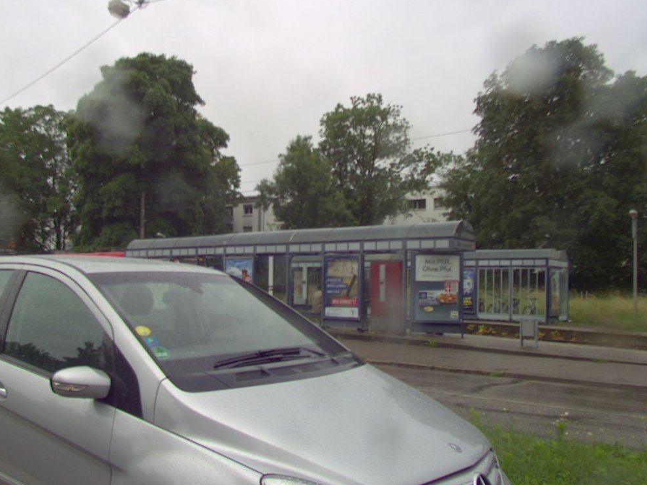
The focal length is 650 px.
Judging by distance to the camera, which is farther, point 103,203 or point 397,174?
point 397,174

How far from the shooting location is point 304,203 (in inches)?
2164

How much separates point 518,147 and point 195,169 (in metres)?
22.8

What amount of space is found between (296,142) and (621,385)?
153 feet

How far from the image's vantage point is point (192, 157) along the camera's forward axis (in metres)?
49.6

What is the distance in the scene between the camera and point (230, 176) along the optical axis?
236 ft

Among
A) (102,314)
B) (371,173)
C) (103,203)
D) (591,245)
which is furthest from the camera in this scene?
(371,173)

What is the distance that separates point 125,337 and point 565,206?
48.4m

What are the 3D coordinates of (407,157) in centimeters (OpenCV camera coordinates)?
(881, -902, 7392)

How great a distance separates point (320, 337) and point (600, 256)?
46037 millimetres

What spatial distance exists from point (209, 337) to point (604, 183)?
4447 cm

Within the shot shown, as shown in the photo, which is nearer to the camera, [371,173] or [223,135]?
[223,135]

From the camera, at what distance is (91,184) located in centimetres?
4698

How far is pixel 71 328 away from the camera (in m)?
3.57

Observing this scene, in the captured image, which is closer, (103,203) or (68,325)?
(68,325)

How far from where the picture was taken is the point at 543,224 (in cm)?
4500

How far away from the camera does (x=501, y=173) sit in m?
49.3

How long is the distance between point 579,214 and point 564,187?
7.25 feet

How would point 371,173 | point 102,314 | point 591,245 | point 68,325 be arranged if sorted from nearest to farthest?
point 102,314, point 68,325, point 591,245, point 371,173

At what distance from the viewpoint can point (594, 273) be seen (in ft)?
151

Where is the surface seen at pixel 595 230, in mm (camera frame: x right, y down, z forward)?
(17155, -699, 45072)

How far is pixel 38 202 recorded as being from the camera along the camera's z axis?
54.7 meters

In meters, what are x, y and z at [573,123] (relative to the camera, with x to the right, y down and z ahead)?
(16.30, -7.68, 46.52)
